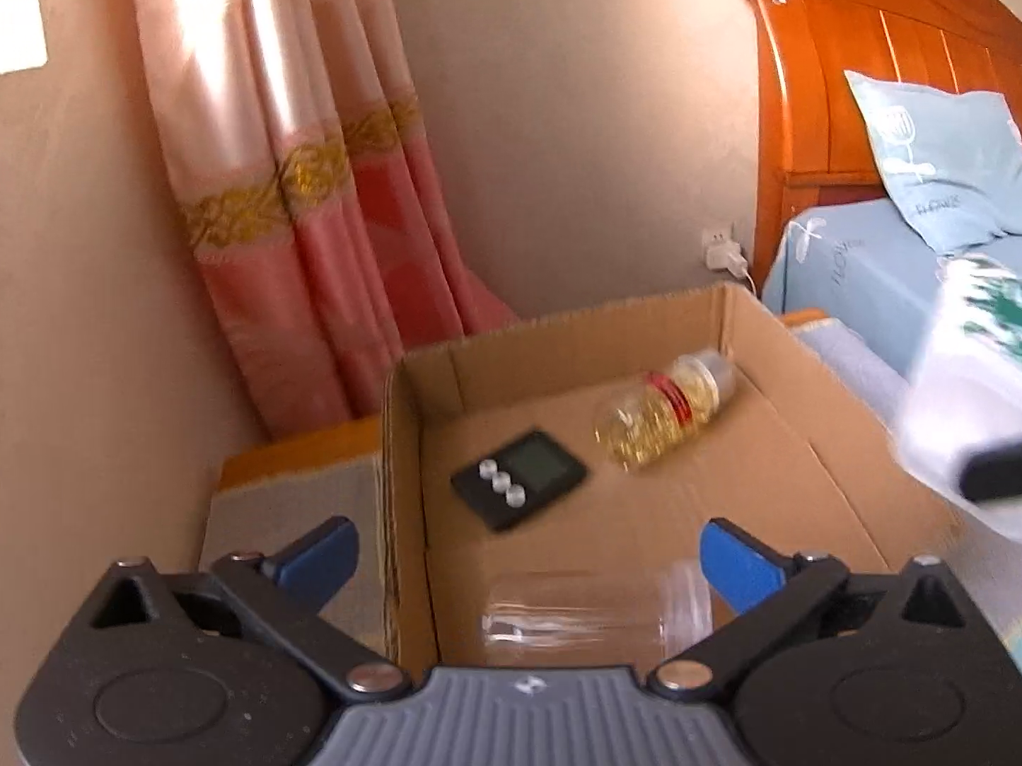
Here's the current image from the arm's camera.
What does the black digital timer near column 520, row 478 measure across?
approximately 2.8 inches

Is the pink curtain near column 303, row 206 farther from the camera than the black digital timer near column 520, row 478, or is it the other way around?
the pink curtain

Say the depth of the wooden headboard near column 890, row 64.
approximately 30.9 inches

